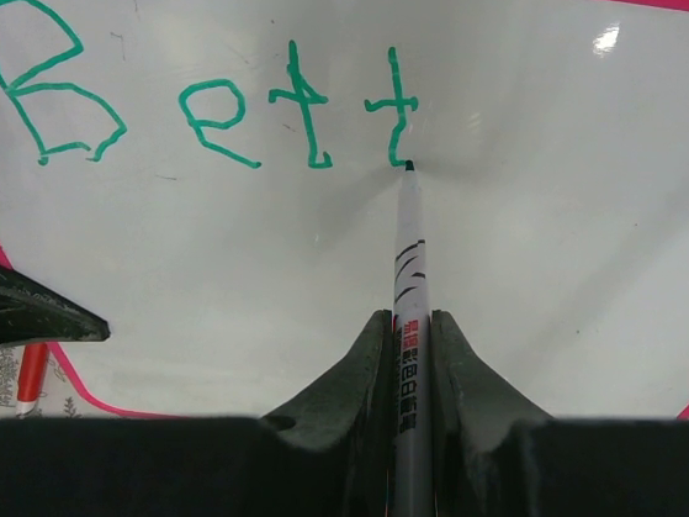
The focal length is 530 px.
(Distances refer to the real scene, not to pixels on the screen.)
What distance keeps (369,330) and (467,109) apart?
0.079 meters

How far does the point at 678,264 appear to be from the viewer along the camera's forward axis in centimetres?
19.3

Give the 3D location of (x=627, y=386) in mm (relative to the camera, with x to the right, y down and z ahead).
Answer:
(149, 68, 262)

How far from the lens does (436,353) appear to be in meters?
0.109

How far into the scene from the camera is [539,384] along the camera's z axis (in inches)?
10.60

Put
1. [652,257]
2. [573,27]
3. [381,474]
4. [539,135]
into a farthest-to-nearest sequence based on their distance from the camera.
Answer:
[652,257], [539,135], [573,27], [381,474]

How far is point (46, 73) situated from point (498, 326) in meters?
0.194

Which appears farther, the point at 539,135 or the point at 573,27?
the point at 539,135

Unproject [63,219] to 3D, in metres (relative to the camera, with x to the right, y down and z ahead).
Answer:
(-0.112, -0.016, 0.230)

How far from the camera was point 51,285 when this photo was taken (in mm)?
263

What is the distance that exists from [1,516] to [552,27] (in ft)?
0.502

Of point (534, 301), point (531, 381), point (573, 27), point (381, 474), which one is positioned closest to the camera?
point (381, 474)

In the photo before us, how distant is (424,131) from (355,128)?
0.023 meters

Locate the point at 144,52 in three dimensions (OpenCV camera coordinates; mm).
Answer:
(-60, -62, 170)

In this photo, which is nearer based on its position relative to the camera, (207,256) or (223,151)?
(223,151)

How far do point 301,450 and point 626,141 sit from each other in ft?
0.507

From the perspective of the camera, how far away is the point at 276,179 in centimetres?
19.8

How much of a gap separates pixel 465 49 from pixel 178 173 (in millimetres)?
113

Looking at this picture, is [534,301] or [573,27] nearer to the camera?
[573,27]

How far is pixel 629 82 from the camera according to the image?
0.143m

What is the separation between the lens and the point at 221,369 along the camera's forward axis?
0.959 ft

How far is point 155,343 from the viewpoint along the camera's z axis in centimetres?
28.4

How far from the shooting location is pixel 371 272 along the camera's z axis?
22.0 cm
